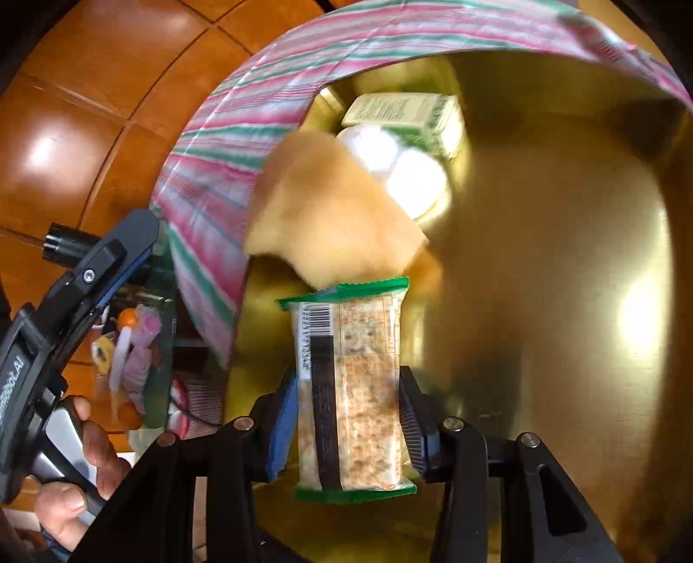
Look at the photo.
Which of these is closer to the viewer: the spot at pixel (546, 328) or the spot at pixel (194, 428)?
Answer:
spot at pixel (546, 328)
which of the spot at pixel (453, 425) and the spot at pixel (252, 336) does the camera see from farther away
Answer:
spot at pixel (252, 336)
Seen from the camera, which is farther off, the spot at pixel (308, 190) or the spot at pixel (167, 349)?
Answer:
spot at pixel (167, 349)
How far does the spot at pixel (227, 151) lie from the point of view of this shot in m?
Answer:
0.291
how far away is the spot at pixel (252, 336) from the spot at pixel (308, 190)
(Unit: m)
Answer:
0.073
